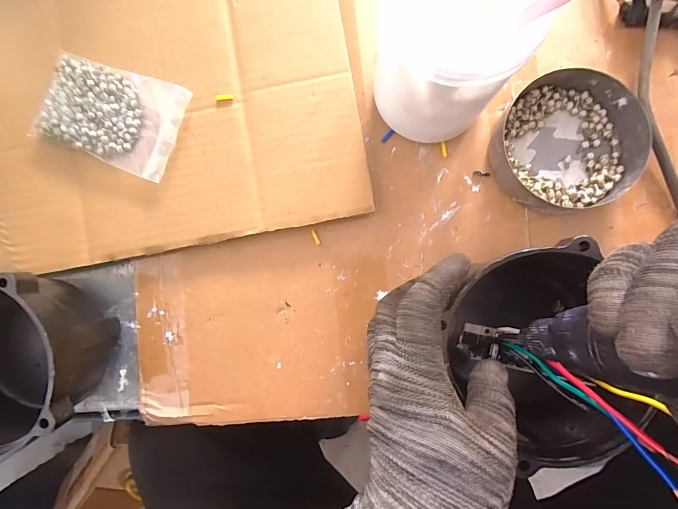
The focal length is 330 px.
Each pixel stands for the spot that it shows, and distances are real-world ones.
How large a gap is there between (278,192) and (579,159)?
25.0 centimetres

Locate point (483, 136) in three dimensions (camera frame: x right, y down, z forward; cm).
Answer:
(12.4, -10.0, 28.1)

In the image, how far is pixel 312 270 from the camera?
0.928ft

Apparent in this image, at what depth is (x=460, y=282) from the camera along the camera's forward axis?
20.0 centimetres

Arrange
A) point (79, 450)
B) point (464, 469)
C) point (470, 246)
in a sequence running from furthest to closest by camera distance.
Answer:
point (79, 450), point (470, 246), point (464, 469)

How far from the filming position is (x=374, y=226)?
0.28 meters

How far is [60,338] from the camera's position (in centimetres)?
23.4

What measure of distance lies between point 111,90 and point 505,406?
0.37m

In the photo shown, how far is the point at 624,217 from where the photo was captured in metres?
0.27

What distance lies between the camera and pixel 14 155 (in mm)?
283

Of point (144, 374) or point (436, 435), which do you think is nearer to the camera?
point (436, 435)

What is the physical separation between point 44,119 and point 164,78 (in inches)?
4.14

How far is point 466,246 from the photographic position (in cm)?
27.6

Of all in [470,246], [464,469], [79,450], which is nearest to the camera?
[464,469]

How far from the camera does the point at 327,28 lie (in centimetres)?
27.5

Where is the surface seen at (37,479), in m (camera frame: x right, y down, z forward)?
(-0.520, 0.387, 0.568)

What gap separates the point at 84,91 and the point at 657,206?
0.48 meters

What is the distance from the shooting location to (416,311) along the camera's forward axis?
0.19 meters

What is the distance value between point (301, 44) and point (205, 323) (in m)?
0.25

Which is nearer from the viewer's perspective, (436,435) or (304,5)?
(436,435)

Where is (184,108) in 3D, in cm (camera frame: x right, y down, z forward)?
(-12.9, -12.2, 27.6)

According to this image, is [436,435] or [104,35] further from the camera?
[104,35]

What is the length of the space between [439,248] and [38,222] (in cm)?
34.9
